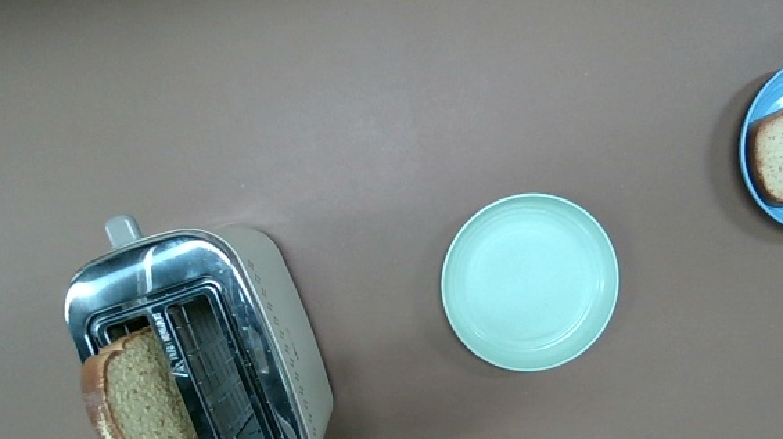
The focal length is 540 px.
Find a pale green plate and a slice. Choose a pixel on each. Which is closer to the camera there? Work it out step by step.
Pale green plate: at (530, 270), depth ≈ 61.0 cm
Slice: at (136, 407), depth ≈ 41.0 cm
Depths: 41.0 < 61.0
Answer: slice
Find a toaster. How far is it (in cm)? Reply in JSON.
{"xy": [215, 294], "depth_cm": 42.8}
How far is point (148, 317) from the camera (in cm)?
42.7
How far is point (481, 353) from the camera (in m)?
0.606
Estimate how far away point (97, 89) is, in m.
0.580
